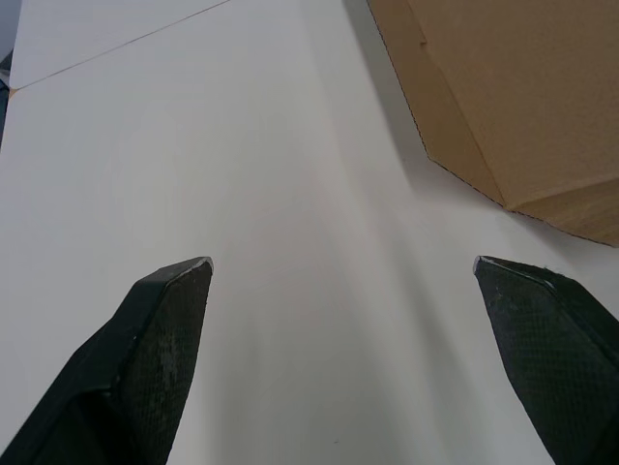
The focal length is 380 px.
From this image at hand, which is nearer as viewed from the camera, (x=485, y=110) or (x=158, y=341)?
(x=158, y=341)

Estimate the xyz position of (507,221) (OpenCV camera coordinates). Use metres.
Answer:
(0.089, -0.006, 0.174)

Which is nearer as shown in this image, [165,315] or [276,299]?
[165,315]

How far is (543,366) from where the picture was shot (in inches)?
2.87

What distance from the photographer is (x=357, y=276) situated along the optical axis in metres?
0.181

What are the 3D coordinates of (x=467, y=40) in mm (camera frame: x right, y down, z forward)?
(83, -104, 204)

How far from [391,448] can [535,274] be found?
10.6 centimetres

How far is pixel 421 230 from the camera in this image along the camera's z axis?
0.185m

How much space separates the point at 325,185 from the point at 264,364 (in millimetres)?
97

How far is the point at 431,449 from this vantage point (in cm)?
14.7

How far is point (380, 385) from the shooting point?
161 mm

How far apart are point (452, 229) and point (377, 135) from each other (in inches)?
2.73

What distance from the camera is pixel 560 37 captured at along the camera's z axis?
189 millimetres

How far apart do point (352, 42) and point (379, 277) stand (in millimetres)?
163

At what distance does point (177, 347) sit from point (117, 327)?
0.015 meters

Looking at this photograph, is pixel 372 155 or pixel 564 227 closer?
pixel 564 227

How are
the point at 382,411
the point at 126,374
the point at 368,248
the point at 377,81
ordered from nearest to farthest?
the point at 126,374, the point at 382,411, the point at 368,248, the point at 377,81

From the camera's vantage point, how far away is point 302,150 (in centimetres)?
22.2

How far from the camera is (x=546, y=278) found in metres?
0.075

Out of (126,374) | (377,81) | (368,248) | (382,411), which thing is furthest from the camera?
(377,81)

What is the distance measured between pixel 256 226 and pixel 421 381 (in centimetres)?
11.1

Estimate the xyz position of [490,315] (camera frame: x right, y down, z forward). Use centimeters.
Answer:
(4.4, 2.0, 9.5)

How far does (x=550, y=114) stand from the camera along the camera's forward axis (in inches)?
6.71
